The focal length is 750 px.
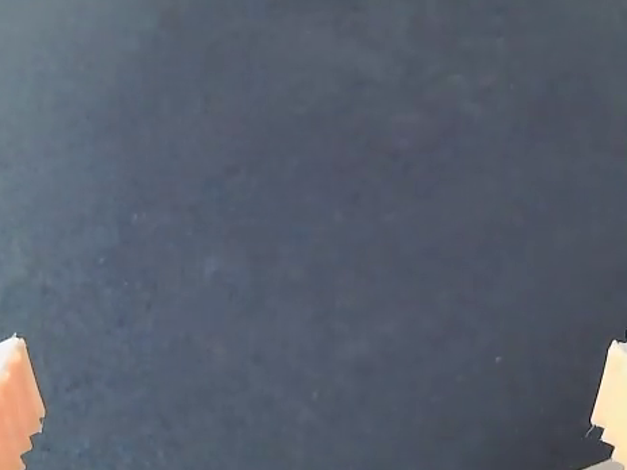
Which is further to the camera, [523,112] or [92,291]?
[523,112]

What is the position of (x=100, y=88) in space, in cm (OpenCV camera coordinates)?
(-13.1, -9.0, 43.7)

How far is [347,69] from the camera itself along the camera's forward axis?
1.391 feet

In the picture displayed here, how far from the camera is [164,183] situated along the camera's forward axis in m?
0.400

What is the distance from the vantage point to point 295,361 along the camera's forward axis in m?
0.348

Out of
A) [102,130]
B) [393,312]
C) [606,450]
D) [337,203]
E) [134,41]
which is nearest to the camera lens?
[606,450]

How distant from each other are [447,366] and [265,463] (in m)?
0.096

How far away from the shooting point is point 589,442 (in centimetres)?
31.5

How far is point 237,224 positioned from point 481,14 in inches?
7.95

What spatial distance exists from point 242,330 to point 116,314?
6.7 cm

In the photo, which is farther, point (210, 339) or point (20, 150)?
point (20, 150)

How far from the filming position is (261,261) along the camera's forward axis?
373mm

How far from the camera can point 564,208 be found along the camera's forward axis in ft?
1.216

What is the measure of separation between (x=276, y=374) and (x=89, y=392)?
94 millimetres

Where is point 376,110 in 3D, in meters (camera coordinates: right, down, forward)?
(0.035, -0.069, 0.409)

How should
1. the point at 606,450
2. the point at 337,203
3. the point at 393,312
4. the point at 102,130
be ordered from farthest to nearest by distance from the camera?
the point at 102,130 → the point at 337,203 → the point at 393,312 → the point at 606,450

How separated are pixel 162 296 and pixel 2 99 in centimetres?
19.1

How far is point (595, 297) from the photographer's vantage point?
0.347 metres

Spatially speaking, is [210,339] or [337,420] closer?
[337,420]

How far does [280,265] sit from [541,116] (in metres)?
0.167

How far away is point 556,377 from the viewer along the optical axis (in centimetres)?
33.1

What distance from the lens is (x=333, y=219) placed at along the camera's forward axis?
1.247 ft

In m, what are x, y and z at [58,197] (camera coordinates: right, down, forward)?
(-0.145, -0.021, 0.403)
